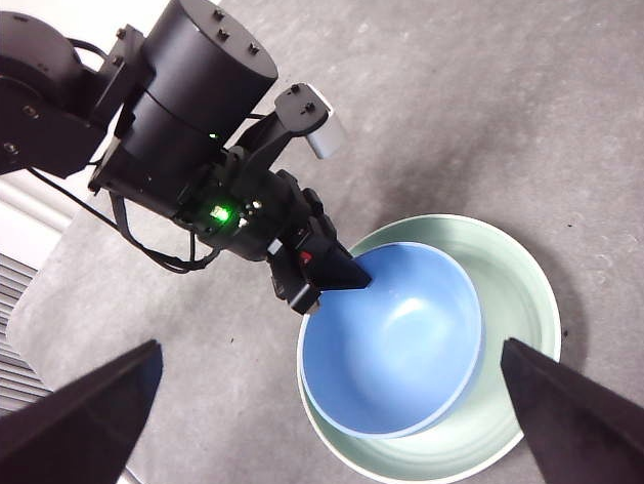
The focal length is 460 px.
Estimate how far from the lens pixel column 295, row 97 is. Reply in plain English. The camera is separated from pixel column 295, row 97 by 27.1 centimeters.
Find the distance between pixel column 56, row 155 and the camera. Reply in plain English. Pixel column 56, row 155 has a depth from the camera of 24.4 centimeters.
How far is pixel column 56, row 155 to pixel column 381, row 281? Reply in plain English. The estimated distance from pixel column 381, row 281 to pixel column 56, row 155 is 22.5 centimeters.
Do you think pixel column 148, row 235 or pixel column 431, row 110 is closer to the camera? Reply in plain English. Of the two, pixel column 148, row 235 and pixel column 431, row 110, the one nearest the camera is pixel column 431, row 110.
